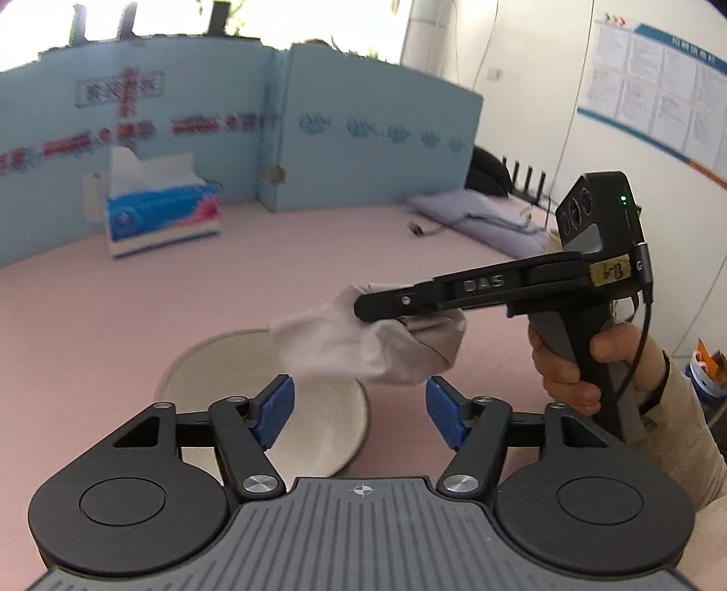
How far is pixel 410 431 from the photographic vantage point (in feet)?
0.771

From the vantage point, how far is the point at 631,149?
4.390ft

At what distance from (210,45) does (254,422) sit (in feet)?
1.727

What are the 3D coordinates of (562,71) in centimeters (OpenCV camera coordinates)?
(124.2, -145.0, 145.6)

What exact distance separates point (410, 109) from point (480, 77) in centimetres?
192.1

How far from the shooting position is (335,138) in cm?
51.7

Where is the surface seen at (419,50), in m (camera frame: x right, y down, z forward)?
(0.357, -1.587, 1.666)

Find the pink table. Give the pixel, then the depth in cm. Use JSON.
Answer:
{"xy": [136, 300], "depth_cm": 29.1}

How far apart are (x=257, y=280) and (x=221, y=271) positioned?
4.7 cm

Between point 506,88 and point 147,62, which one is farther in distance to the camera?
point 506,88

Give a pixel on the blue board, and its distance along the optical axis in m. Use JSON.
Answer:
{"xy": [364, 150], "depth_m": 0.562}

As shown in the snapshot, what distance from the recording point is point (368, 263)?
0.436m

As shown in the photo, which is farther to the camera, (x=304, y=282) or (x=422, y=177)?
(x=422, y=177)

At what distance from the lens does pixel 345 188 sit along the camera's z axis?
58.5cm

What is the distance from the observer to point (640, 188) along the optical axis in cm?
137.3

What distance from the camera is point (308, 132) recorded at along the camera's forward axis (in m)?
0.484

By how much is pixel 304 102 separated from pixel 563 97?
1964mm

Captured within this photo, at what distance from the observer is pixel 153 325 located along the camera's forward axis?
10.58 inches
